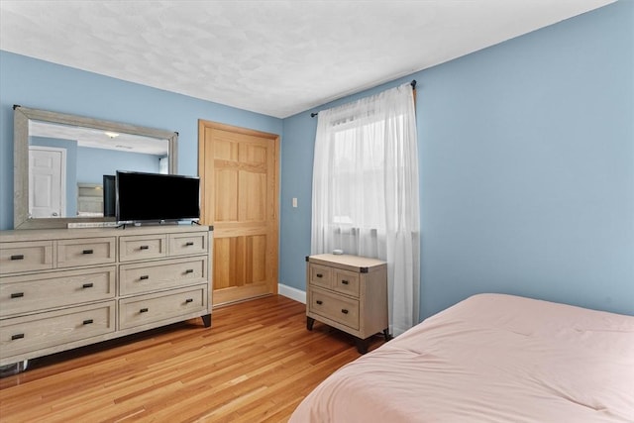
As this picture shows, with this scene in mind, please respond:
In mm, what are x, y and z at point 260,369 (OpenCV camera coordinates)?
(-425, 1176, 2277)

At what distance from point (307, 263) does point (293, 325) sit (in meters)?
0.66

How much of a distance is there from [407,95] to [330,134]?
97 centimetres

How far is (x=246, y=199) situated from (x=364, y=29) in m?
2.48

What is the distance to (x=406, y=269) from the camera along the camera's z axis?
2.68 meters

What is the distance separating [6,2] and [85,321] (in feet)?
7.13

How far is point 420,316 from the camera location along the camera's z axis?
2689 millimetres

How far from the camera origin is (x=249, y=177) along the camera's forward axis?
12.9 feet

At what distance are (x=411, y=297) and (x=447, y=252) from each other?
511mm

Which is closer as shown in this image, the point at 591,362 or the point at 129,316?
the point at 591,362

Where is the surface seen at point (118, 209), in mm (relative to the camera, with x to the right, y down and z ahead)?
(-1762, -18, 2707)

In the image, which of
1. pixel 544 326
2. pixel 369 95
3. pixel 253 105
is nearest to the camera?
pixel 544 326

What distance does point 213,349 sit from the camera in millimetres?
2584

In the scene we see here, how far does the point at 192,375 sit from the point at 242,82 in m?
2.56

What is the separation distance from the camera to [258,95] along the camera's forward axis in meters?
3.32

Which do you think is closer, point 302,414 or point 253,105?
point 302,414

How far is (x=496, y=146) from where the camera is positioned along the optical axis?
7.32 ft

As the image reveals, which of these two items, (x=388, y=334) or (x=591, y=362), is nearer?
(x=591, y=362)

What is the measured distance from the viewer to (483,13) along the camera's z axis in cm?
189

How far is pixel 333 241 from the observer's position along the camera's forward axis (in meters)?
3.40

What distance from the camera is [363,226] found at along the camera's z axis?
306 cm

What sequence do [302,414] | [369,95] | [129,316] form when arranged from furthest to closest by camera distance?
1. [369,95]
2. [129,316]
3. [302,414]

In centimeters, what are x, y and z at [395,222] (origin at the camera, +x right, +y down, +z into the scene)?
(71, 10, 276)
